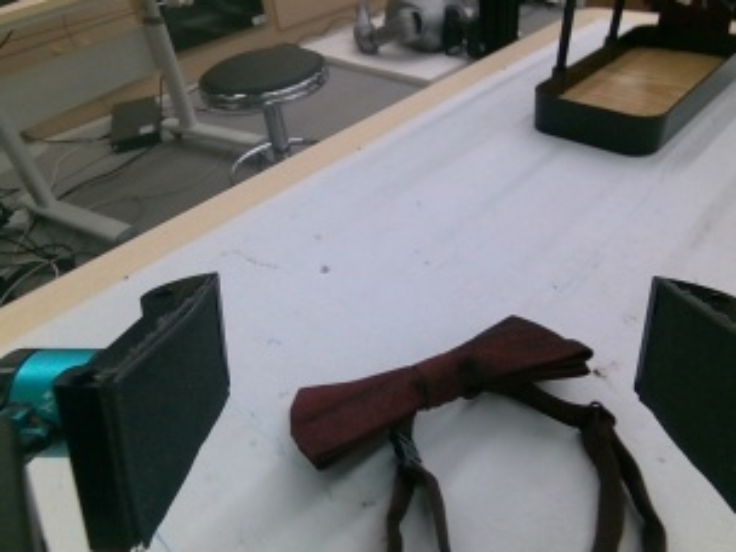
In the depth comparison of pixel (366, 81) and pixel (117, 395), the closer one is pixel (117, 395).
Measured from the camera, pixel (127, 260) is 14.7 inches away.
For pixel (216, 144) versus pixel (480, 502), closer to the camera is pixel (480, 502).
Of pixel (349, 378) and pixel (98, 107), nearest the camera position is pixel (349, 378).
